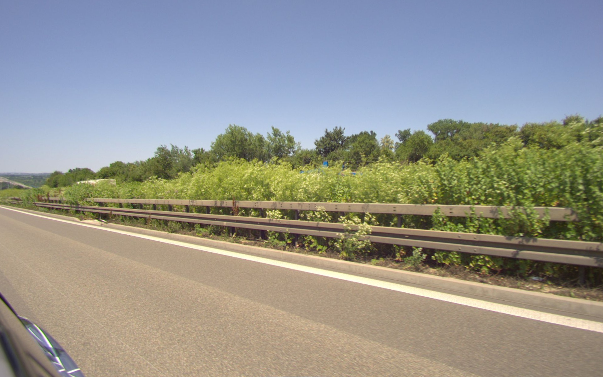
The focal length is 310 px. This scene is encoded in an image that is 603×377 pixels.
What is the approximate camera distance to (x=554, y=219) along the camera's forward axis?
429 cm

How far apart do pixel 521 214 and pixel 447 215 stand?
4.75 ft

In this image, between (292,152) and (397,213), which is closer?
(397,213)

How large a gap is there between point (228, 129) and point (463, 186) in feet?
163

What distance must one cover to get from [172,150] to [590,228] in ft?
233

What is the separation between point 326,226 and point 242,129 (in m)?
44.4

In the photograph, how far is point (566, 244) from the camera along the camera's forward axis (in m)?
4.17

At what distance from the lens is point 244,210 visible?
30.1 ft

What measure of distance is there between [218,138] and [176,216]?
4699 cm

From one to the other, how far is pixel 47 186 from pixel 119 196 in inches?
819

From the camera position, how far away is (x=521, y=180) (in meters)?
4.75

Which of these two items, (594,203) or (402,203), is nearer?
(594,203)

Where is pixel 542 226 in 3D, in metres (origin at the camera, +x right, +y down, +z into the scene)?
(3.50, 0.54, 4.46)

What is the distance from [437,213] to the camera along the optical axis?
531 cm

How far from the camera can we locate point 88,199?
60.7 ft

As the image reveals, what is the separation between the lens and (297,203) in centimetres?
751

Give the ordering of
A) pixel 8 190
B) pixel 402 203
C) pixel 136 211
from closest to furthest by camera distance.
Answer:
pixel 402 203
pixel 136 211
pixel 8 190

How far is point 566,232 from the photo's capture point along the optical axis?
4.31 metres

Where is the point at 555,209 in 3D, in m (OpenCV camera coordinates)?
(3.59, 0.29, 4.35)

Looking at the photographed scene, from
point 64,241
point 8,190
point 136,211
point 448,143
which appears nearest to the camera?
point 64,241

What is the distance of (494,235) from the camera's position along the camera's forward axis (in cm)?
465

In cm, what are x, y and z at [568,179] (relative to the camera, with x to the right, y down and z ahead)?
(375, -10, 433)

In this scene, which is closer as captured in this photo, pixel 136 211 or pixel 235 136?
pixel 136 211
